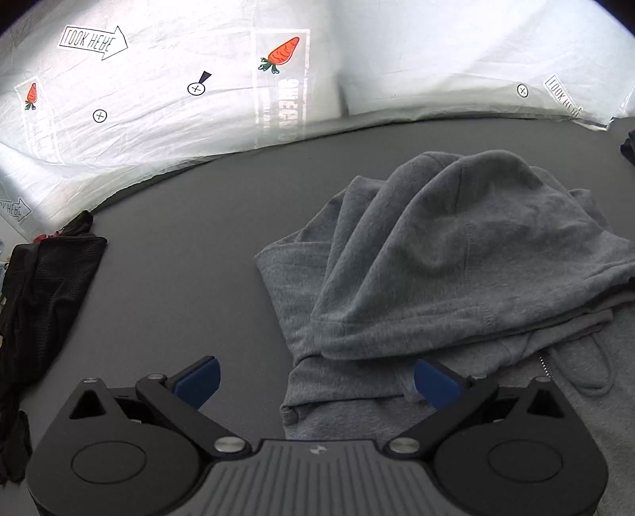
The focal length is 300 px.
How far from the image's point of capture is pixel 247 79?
1.169 ft

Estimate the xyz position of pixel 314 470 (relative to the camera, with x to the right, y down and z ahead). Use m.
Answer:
(0.000, 0.037, 0.052)

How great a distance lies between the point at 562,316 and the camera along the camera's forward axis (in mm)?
161

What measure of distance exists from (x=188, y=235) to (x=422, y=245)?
0.284m

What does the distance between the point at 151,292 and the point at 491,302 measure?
0.332 m

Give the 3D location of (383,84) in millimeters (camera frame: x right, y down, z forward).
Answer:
(108, -325, 382)

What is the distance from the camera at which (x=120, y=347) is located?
264 millimetres

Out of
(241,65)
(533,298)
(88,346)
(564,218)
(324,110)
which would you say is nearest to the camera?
(533,298)

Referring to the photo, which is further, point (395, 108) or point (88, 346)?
point (395, 108)

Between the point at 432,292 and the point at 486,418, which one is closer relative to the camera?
the point at 486,418

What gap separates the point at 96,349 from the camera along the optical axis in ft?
0.886

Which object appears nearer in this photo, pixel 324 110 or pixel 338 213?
pixel 338 213

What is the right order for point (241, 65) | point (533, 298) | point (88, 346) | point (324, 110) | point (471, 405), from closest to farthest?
1. point (471, 405)
2. point (533, 298)
3. point (88, 346)
4. point (241, 65)
5. point (324, 110)

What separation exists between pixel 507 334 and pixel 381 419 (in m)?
0.102

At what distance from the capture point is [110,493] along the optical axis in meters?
0.036

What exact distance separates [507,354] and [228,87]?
1.577 ft

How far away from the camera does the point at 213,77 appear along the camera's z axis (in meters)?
0.343

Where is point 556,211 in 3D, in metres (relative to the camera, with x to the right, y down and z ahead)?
(0.211, -0.068, 0.191)

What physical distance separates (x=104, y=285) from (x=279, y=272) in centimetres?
27.6

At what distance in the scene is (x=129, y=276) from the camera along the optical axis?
1.083 feet

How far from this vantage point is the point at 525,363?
170 millimetres

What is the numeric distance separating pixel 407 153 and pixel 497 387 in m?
0.355

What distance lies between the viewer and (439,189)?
193 millimetres
